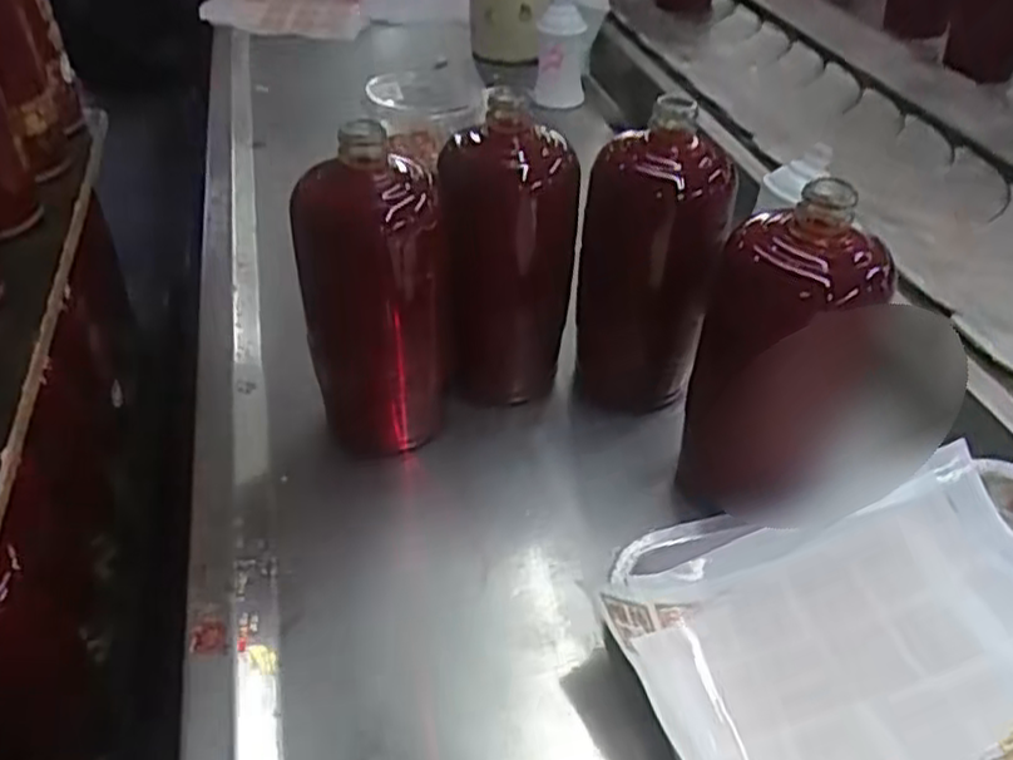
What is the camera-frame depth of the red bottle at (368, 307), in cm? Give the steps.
Edges: (351, 120), (399, 454)
Physical size across the view ≈ 19.5 cm
Size in the image = √((399 − 351)² + (454 − 120)²) = 337 px
Focal length ≈ 860 px
Depth = focal length × physical size / size in the image = 860 × 19.5 / 337 = 49.8 cm
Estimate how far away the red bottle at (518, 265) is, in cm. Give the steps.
Edges: (500, 86), (530, 402)
Physical size across the view ≈ 19.7 cm
Size in the image = √((530 − 500)² + (402 − 86)²) = 317 px
Depth = focal length × physical size / size in the image = 860 × 19.7 / 317 = 53.4 cm
